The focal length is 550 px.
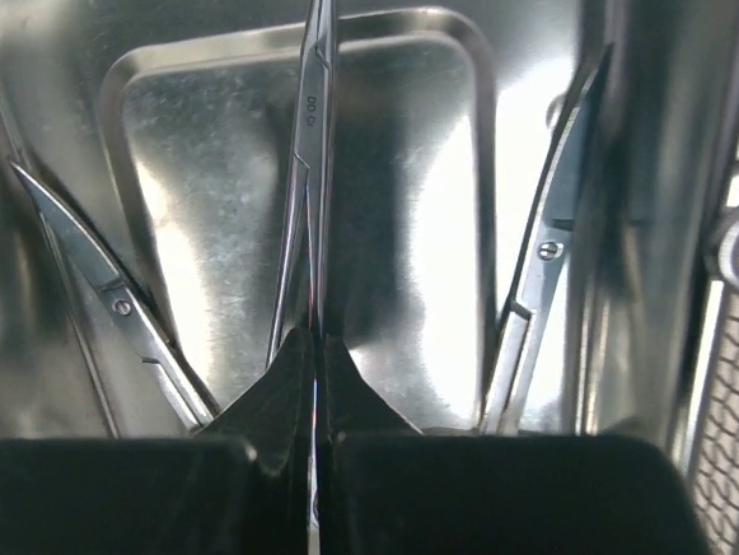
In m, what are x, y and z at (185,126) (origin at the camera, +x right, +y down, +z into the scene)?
(-0.046, -0.038, 0.134)

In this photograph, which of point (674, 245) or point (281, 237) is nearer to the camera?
point (674, 245)

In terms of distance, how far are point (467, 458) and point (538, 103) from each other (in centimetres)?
11.5

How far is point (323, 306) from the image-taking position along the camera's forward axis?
0.488 feet

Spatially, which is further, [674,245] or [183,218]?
[183,218]

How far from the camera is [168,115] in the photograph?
133 millimetres

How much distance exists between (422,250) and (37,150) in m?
0.104

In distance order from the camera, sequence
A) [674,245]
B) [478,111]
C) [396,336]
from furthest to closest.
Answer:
[396,336], [478,111], [674,245]

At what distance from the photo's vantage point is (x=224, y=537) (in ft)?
0.104

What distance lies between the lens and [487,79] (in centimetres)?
13.0

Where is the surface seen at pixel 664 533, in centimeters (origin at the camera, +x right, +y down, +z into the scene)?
(1.7, 1.5, 3.2)

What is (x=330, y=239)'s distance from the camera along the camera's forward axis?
145 mm

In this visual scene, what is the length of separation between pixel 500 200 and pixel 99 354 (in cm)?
12.3

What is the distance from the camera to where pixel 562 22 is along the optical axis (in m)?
0.125

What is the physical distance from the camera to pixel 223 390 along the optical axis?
0.164 metres

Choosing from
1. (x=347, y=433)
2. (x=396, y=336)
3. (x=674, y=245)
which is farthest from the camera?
(x=396, y=336)

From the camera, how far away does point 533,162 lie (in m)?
0.137

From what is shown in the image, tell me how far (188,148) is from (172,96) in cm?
1.3

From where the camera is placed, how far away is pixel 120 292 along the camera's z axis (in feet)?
0.495

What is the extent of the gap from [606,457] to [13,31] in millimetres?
151

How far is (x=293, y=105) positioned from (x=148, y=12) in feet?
0.129

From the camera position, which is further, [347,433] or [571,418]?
[571,418]

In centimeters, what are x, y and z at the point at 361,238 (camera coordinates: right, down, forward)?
(-0.2, -1.0, 14.5)
